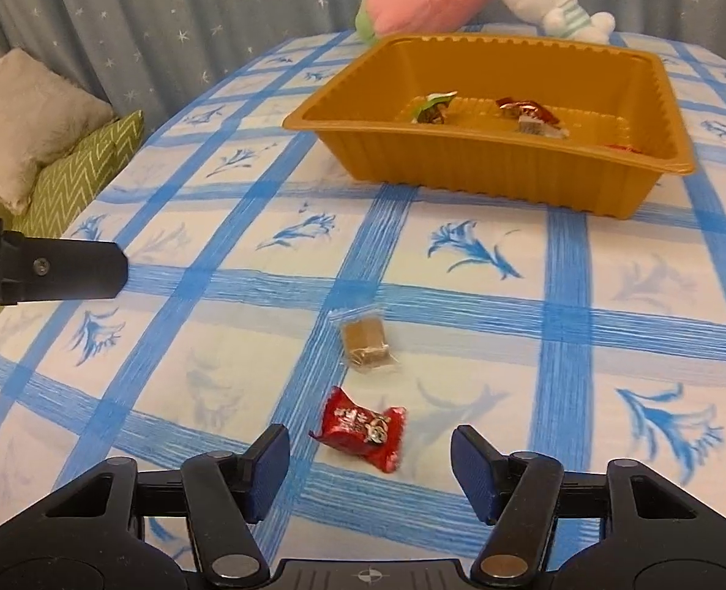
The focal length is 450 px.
What's the depth to the surface at [67, 412]? Use a full sentence.
Answer: Measured from the camera, the surface at [67, 412] is 24.0 cm away.
please estimate depth for the checked tablecloth at [584, 300]
Use a full sentence.
Answer: Relative to the camera, the checked tablecloth at [584, 300] sits at a depth of 23.0 cm.
Guess how far the surface at [660, 359] is from the lens. Use a full sentence.
Answer: From where the picture was taken, the surface at [660, 359] is about 19.4 cm away.
quick check: the surface at [237, 13] or the surface at [516, 128] closer to cam? Use a full sentence.
Answer: When the surface at [237, 13] and the surface at [516, 128] are compared by distance to the camera, the closer is the surface at [516, 128].
What depth does the camera see the surface at [721, 387] at? Use a full sentence.
Answer: The camera depth at the surface at [721, 387] is 17.3 cm.
Give the depth of the surface at [491, 115] relative to the camera. Use a full sentence.
Answer: Seen from the camera, the surface at [491, 115] lies at a depth of 38.9 cm.
Distance of the surface at [340, 491] from the lens? Use a full sentence.
Answer: In this image, the depth of the surface at [340, 491] is roughly 18.2 cm.
